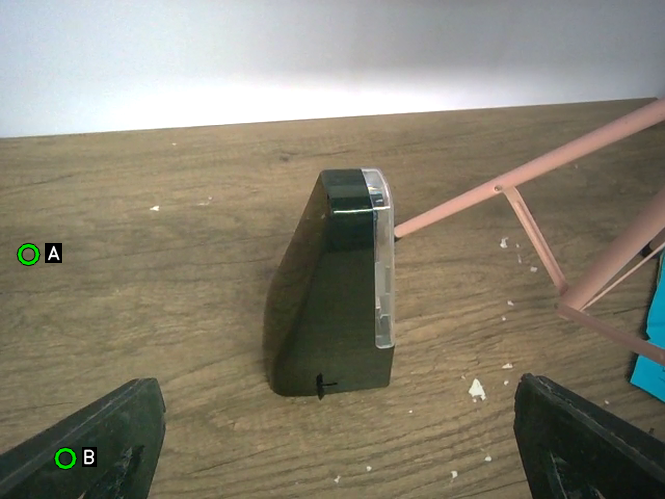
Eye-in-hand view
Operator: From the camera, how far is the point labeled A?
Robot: 42.1 cm
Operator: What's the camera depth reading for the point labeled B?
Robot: 6.2 cm
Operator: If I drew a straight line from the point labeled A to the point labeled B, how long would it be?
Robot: 45.6 cm
